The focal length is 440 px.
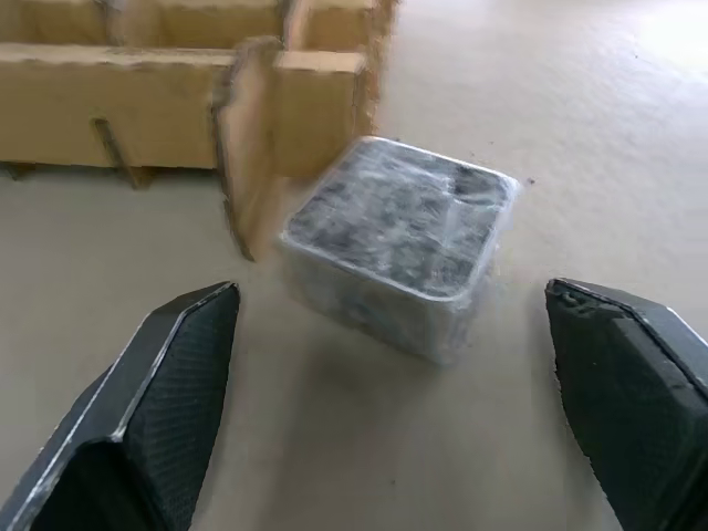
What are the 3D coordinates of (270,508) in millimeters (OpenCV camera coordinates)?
(-14, 45, 80)

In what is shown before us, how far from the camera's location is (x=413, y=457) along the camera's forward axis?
0.085 metres

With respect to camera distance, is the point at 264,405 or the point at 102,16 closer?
the point at 264,405

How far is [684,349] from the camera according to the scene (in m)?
0.063

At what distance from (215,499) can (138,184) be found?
0.096m

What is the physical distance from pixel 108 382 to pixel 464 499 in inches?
2.53

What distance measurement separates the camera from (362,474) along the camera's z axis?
8.4cm

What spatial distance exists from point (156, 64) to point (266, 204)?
4.3cm

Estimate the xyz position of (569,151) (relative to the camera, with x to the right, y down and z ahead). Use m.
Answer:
(0.072, -0.037, 0.143)

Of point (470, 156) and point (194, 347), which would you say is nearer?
point (194, 347)

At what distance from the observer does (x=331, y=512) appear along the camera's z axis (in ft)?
0.259

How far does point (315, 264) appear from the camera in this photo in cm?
9.5

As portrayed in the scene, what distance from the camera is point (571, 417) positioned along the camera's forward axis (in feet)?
0.263

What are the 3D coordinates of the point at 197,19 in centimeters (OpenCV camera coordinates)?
(-4.7, -7.6, 13.4)

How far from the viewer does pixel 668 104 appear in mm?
155

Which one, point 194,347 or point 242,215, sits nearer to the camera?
point 194,347

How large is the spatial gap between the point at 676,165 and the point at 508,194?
70mm

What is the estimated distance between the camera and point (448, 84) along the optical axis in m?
0.169

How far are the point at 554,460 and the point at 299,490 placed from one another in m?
0.050

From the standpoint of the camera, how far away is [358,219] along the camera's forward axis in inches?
3.95

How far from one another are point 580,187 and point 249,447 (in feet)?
0.384
